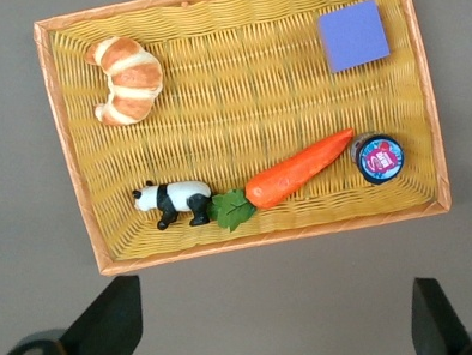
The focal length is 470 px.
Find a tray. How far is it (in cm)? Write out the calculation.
Pixel: (62, 126)
Edge pixels: (64, 151), (431, 78)
Size in the image = sqrt((431 - 64)**2 + (151 - 78)**2) = 374 px
Physical size ~ 39.7 cm
Distance = focal length * physical size / size in the image = 470 * 39.7 / 374 = 49.9 cm
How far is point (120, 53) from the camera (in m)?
0.501
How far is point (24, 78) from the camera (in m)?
0.550
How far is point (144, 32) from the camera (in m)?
0.525
